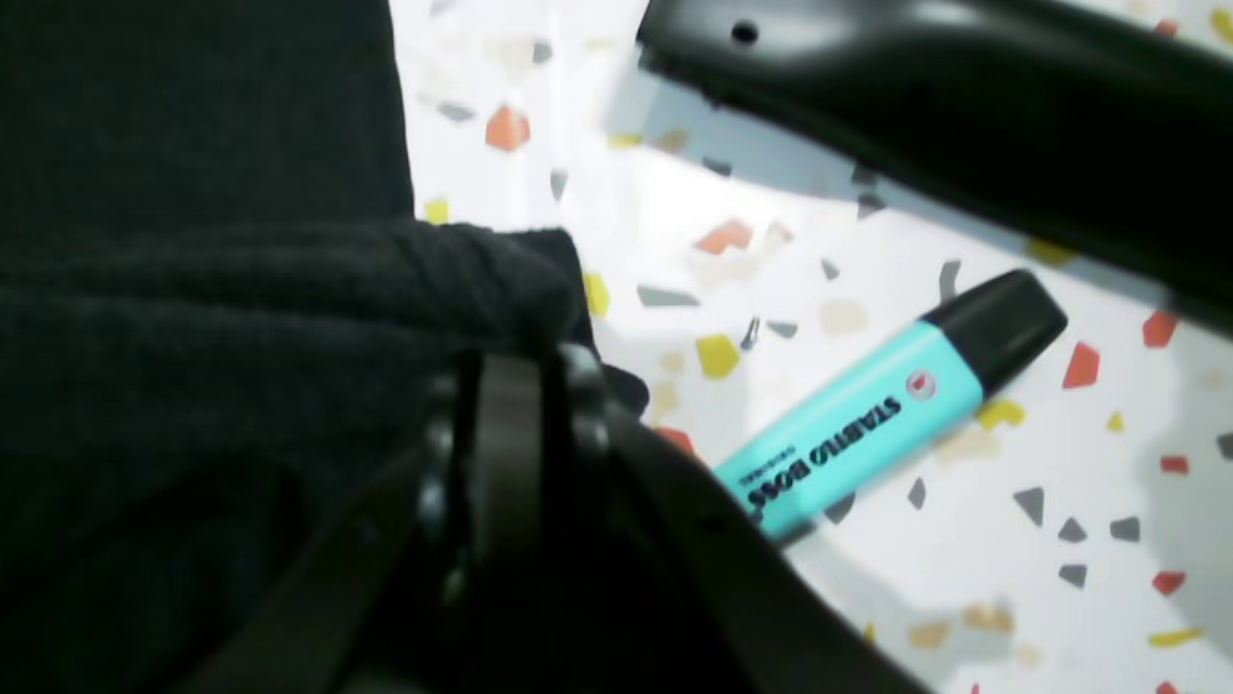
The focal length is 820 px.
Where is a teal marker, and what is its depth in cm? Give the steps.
Pixel: (918, 387)
Edge pixels: (865, 359), (925, 443)
Apparent size = √((925 − 865)² + (443 − 359)²) = 103 px
Physical size ≈ 2.5 cm
Depth = focal length × physical size ÷ apparent size = 820 × 2.5 ÷ 103 = 19.9 cm
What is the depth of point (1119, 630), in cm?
21.0
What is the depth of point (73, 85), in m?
0.219
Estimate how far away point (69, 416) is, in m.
0.174
